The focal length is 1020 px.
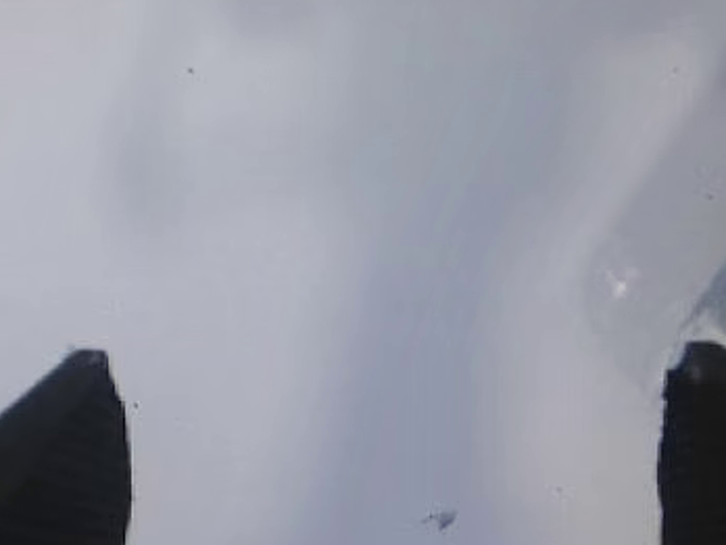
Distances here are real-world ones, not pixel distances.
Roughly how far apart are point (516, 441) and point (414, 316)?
4.6cm

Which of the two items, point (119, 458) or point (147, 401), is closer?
point (119, 458)

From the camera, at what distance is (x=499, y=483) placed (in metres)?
0.298

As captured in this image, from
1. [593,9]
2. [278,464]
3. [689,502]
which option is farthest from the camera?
[278,464]

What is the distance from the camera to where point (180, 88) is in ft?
0.946

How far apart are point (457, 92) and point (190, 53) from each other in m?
0.076

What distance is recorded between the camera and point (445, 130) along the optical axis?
0.283 metres

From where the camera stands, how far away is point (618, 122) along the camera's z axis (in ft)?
0.914

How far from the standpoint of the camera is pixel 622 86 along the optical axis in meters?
0.277

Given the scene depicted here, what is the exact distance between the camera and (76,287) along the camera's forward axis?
0.300 metres

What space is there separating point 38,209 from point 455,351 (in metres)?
0.126

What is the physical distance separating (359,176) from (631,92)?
0.259 feet

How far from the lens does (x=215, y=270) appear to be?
11.64 inches

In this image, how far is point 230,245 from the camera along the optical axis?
0.294 metres

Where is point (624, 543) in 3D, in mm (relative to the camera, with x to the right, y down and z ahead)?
(74, 76, 298)

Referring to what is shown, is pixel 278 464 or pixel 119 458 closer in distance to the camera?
pixel 119 458

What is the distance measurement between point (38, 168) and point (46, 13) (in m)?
0.044

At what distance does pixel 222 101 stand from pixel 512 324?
0.339ft

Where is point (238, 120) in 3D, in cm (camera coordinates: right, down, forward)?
(-3.5, -4.3, 28.8)

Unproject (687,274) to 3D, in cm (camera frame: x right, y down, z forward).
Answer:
(9.0, 0.1, 28.4)

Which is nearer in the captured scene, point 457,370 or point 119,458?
point 119,458

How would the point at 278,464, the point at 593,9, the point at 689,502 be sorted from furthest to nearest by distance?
the point at 278,464 > the point at 593,9 > the point at 689,502

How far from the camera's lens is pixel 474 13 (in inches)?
10.92
